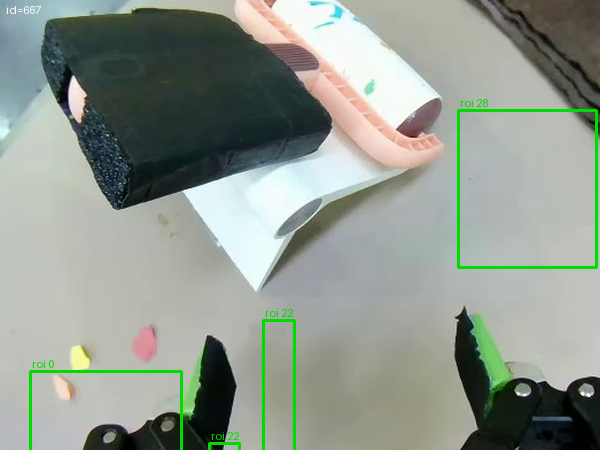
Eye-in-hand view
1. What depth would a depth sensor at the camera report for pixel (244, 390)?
Its depth is about 24.2 centimeters.
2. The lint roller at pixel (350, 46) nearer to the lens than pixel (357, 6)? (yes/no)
Yes
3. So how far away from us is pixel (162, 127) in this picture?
About 10.5 centimeters.
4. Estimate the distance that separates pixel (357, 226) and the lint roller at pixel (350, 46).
Around 10.2 centimeters.
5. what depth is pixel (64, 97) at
Pixel (64, 97) sits about 11.3 centimeters away.
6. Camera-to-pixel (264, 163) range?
14.0 centimeters or so.
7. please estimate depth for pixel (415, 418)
22.0 centimeters, roughly.
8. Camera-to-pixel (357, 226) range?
Close to 24.0 centimeters.
